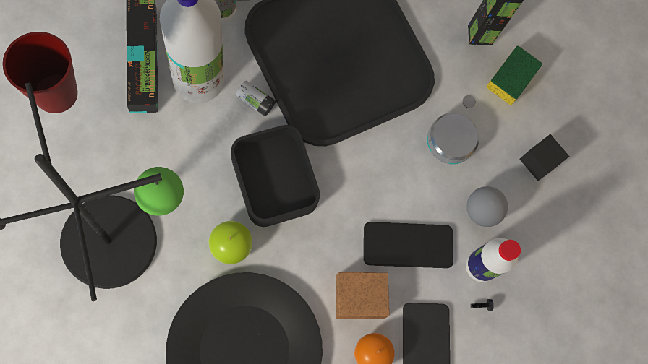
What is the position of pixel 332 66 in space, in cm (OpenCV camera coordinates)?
(1.5, -20.2, 142.0)

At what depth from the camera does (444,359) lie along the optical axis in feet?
4.27

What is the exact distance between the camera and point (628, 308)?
136.2cm

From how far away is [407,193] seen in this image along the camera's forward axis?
137.6cm

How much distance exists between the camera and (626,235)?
1.40 m

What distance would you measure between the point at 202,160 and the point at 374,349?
422mm

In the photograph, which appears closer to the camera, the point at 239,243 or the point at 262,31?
the point at 239,243

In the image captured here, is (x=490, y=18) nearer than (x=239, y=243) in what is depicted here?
No

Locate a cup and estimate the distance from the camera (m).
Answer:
(42, 70), 1.010 m

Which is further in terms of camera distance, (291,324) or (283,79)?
(283,79)

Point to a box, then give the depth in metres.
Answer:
(142, 56), 1.351 metres

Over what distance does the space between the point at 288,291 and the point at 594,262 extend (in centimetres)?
52.4

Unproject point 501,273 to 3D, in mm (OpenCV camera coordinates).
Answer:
(276, 142, 1257)

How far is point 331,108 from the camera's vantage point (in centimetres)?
139.9

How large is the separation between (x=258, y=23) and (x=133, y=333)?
1.873 ft

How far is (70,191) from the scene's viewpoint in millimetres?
982

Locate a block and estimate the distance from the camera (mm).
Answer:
(544,157), 1364 mm

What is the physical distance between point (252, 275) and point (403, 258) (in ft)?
0.82

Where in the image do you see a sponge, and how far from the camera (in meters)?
[514, 75], 1.414 meters

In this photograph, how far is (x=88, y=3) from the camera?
4.624 feet

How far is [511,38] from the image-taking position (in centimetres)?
147.2
